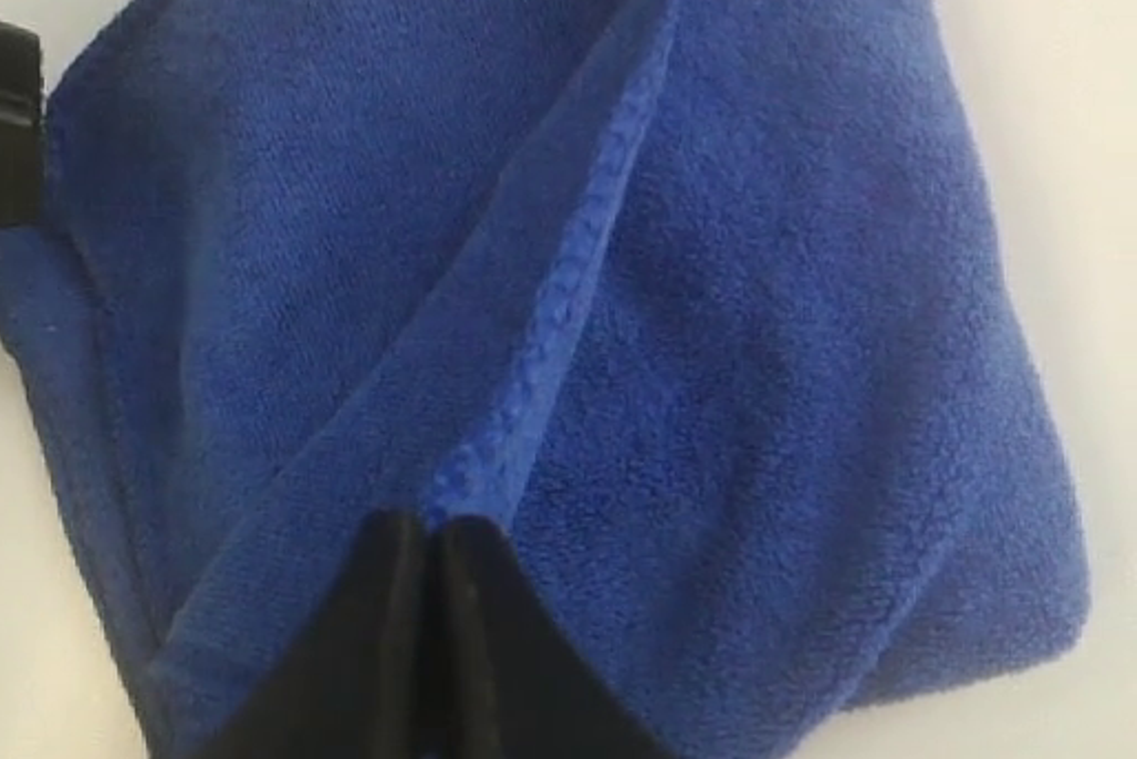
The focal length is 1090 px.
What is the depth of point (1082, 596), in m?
0.158
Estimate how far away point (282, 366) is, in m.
0.188
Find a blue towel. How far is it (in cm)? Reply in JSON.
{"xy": [525, 184], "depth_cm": 17.5}
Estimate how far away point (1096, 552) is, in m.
0.175
